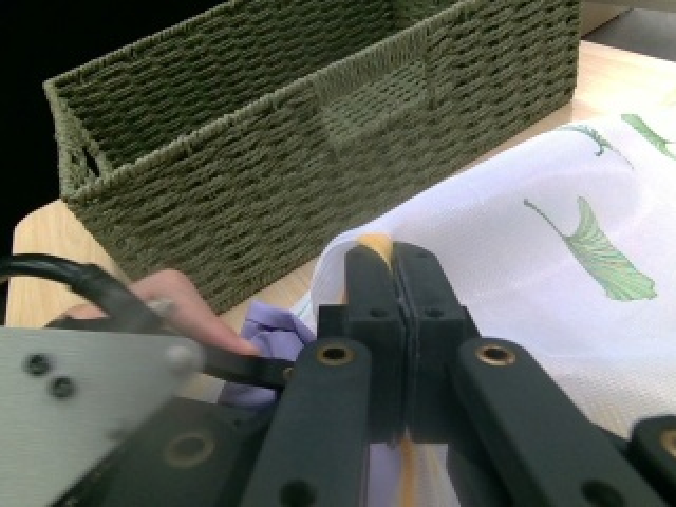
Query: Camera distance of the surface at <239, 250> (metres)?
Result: 0.304
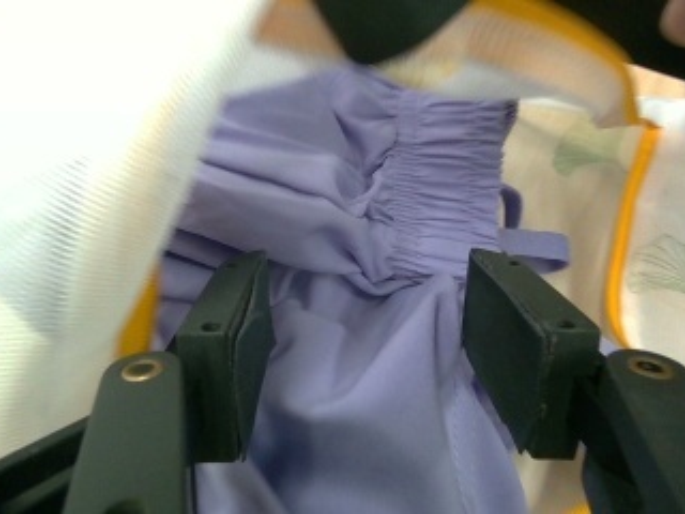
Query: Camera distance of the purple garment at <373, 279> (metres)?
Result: 0.171
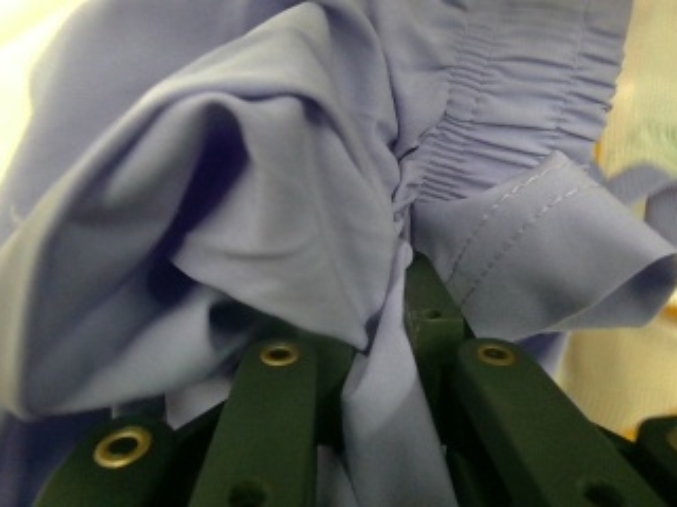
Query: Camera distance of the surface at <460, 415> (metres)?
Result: 0.068
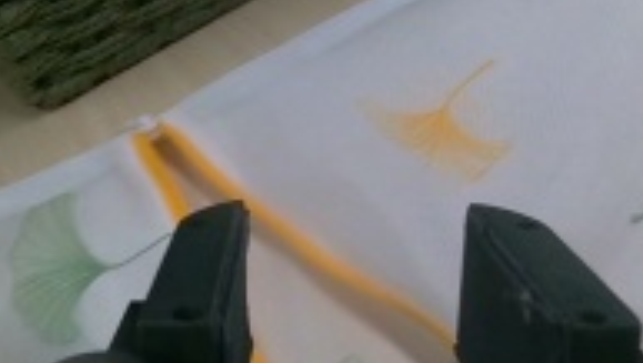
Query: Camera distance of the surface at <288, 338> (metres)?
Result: 0.204
